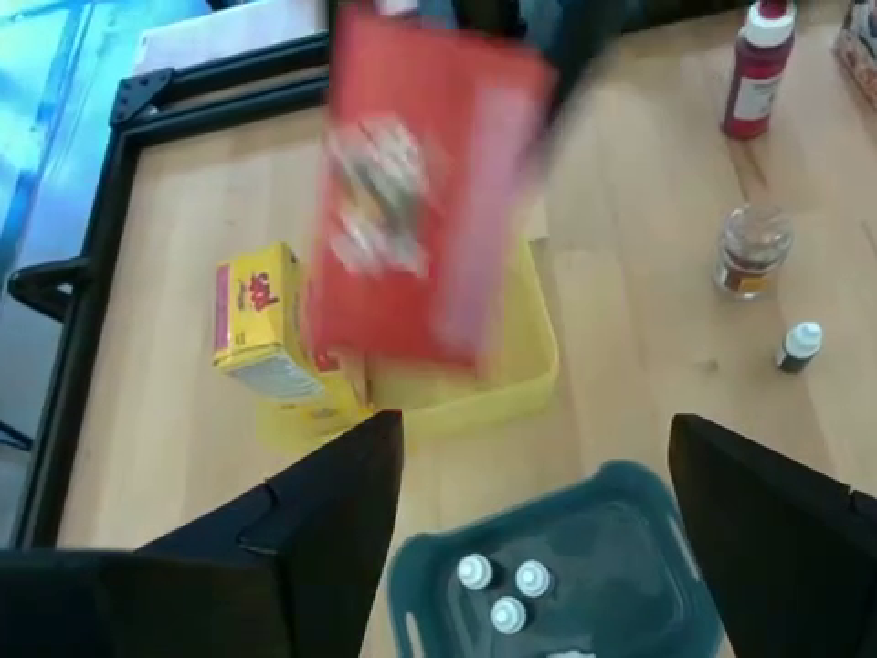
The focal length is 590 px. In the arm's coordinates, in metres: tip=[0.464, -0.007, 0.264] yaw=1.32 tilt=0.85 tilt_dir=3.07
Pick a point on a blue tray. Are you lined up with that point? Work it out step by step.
Blue tray: at (627, 609)
Spot straight below the gripper: (596, 577)
Gap right in the image ≈ 0.015 m
Gap up in the image ≈ -0.017 m
Image right, in the arm's axes = (cos(yaw), sin(yaw)) = (cos(1.32), sin(1.32)) = (0.248, 0.969)
Image up, in the arm's axes = (-sin(yaw), cos(yaw)) = (-0.969, 0.248)
Move = gap right × image right + gap up × image up = 0.015 × (0.248, 0.969) + (-0.017) × (-0.969, 0.248) = (0.020, 0.010) m
Target = tip + move = (0.464, -0.007) + (0.020, 0.010) = (0.484, 0.003) m
Length of the move = √(0.020² + 0.010²) = 0.022 m
Lined up (within 0.02 m)? 0.022 ≥ 0.02, so no
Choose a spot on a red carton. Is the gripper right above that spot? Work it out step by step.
Red carton: at (441, 90)
Spot straight below the gripper: (596, 577)
Gap right in the image ≈ -0.013 m
Gap up in the image ≈ 0.066 m
Image right, in the arm's axes = (cos(yaw), sin(yaw)) = (cos(1.32), sin(1.32)) = (0.248, 0.969)
Image up, in the arm's axes = (-sin(yaw), cos(yaw)) = (-0.969, 0.248)
Move = gap right × image right + gap up × image up = -0.013 × (0.248, 0.969) + 0.066 × (-0.969, 0.248) = (-0.067, 0.004) m
Target = tip + move = (0.464, -0.007) + (-0.067, 0.004) = (0.397, -0.003) m
Length of the move = √((-0.067)² + 0.004²) = 0.067 m
Lined up (within 0.02 m)? 0.067 ≥ 0.02, so no
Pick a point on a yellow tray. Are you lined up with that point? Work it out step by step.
Yellow tray: at (472, 399)
Spot straight below the gripper: (596, 577)
Gap right in the image ≈ -0.058 m
Gap up in the image ≈ 0.089 m
Image right, in the arm's axes = (cos(yaw), sin(yaw)) = (cos(1.32), sin(1.32)) = (0.248, 0.969)
Image up, in the arm's axes = (-sin(yaw), cos(yaw)) = (-0.969, 0.248)
Move = gap right × image right + gap up × image up = -0.058 × (0.248, 0.969) + 0.089 × (-0.969, 0.248) = (-0.101, -0.034) m
Target = tip + move = (0.464, -0.007) + (-0.101, -0.034) = (0.363, -0.041) m
Length of the move = √((-0.101)² + (-0.034)²) = 0.107 m
Lined up (within 0.02 m)? 0.107 ≥ 0.02, so no
